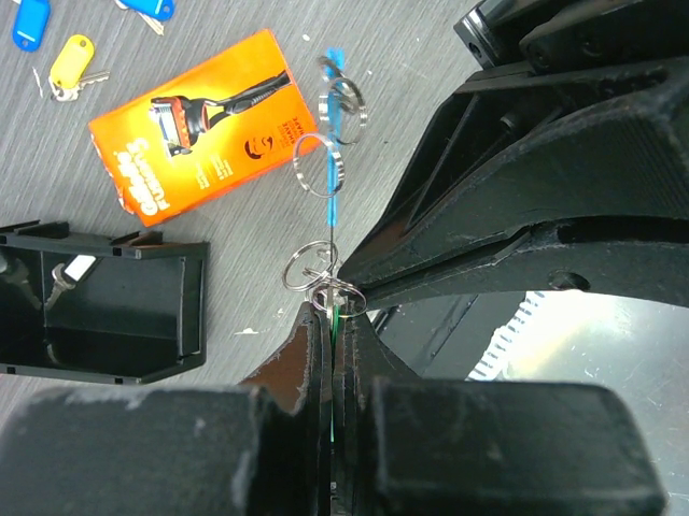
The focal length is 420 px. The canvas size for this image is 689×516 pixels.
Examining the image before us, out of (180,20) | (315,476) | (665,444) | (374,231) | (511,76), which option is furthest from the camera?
(665,444)

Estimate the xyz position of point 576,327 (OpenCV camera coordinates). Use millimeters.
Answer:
(232, 67, 421)

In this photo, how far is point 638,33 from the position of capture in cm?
6.7

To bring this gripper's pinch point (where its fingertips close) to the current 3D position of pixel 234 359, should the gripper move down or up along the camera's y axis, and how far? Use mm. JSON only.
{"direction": "down", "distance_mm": 83}

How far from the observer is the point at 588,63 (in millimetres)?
79

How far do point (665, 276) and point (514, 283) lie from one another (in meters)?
0.037

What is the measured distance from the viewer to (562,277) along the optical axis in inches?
4.09

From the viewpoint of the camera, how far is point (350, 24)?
0.360m

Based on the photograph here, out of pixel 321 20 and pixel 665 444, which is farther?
pixel 665 444

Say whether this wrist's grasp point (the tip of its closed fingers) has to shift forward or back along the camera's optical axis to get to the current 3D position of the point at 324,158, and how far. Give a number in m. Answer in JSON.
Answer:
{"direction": "forward", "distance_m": 0.235}

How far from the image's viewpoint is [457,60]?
0.367 m

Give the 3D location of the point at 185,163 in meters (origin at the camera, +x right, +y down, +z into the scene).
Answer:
(-0.138, -0.083, 0.363)

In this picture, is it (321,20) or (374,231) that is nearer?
(374,231)

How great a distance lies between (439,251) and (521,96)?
44mm

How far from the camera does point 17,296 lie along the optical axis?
1.239ft

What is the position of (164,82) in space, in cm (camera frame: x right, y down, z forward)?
(-15.9, -15.7, 36.9)

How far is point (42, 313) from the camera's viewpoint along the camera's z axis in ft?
1.347

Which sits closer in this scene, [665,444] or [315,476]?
[315,476]

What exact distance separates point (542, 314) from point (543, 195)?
372 millimetres

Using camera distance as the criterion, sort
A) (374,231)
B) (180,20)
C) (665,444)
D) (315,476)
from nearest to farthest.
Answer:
(315,476), (374,231), (180,20), (665,444)

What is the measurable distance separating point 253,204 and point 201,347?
14.2cm

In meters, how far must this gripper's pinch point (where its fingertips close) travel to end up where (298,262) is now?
0.261

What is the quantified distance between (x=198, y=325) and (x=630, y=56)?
1.231ft

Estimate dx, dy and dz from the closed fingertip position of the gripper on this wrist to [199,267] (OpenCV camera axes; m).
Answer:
(-0.125, -0.012, 0.223)

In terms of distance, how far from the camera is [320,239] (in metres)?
0.401

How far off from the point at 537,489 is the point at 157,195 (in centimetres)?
38.9

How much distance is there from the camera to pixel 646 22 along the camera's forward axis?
0.065 meters
